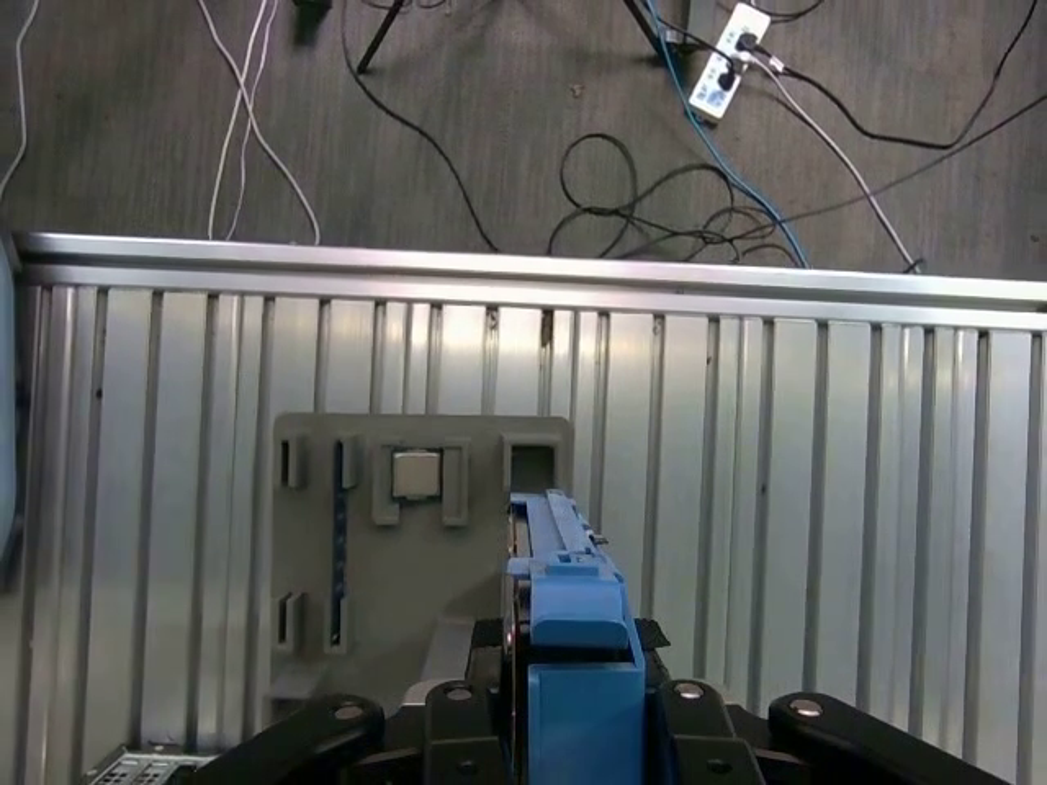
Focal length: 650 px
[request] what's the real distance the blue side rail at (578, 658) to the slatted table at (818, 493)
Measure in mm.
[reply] 402
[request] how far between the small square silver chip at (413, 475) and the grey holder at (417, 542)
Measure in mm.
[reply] 48
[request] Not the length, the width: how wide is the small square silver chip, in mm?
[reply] 31
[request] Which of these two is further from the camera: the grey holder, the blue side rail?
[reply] grey holder
